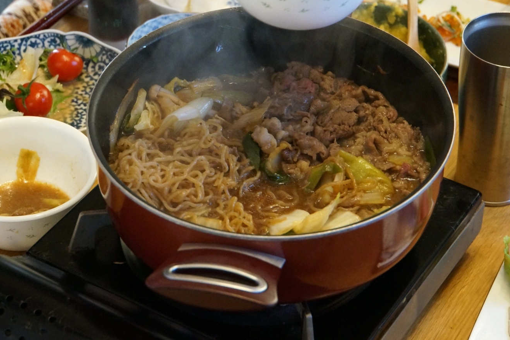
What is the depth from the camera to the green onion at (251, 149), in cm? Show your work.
Edges: (242, 140), (260, 165)
Real size across the view ≈ 2.4 cm
Size in pixels = sqrt((260 - 242)^2 + (165 - 140)^2) = 31 px
Focal length ≈ 1470 px
Distance = focal length * real size / size in pixels = 1470 * 2.4 / 31 = 113.8 cm
